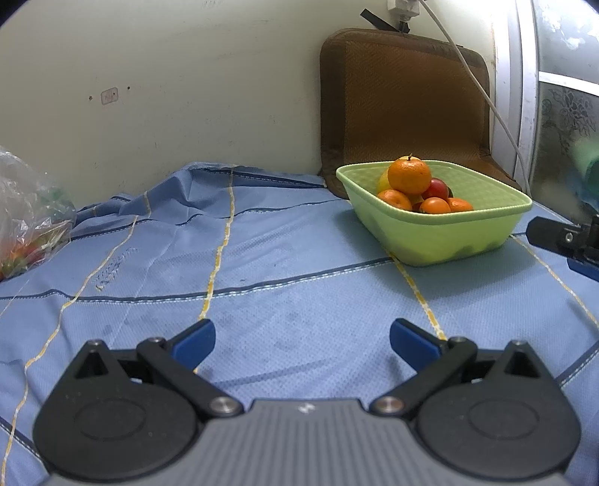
| the point at (234, 176) minus the point at (322, 338) depth | 266 millimeters |
| 3D distance between the point at (322, 338) and the point at (234, 176) | 349 millimeters |
| depth difference (the point at (406, 67) farther than the point at (348, 289)) | 162 millimeters |
| camera-to-point at (379, 225) distance | 231 millimeters |
| estimated depth of the point at (251, 214) | 342 millimeters |
| the point at (280, 321) depth from viewpoint | 184 millimeters |
